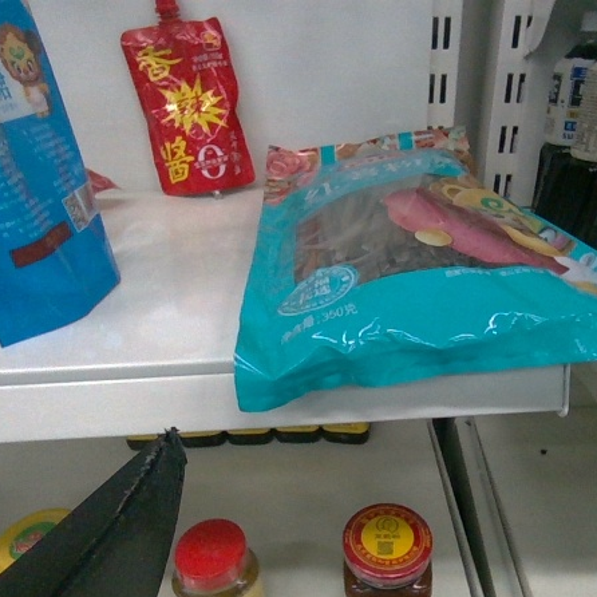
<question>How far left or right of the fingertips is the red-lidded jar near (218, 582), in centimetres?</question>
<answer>10.8 centimetres left or so.</answer>
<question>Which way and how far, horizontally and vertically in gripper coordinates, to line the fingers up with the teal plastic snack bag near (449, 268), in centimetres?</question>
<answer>In gripper coordinates, pointing the fingers straight at the teal plastic snack bag near (449, 268) calls for a shift of 3.8 centimetres right and 3.3 centimetres down.</answer>
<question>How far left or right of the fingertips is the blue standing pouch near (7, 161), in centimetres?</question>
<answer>17.7 centimetres left or so.</answer>
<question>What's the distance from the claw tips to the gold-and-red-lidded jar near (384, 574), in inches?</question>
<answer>About 13.0 inches straight-line.</answer>
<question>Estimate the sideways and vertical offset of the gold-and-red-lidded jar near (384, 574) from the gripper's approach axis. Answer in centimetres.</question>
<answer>Move the gripper 1.5 centimetres right and 28.1 centimetres down.</answer>
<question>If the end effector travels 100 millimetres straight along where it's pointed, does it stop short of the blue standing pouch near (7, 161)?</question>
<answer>yes</answer>
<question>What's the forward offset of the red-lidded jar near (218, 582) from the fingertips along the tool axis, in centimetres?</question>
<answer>Roughly 17.3 centimetres ahead of the tips.</answer>
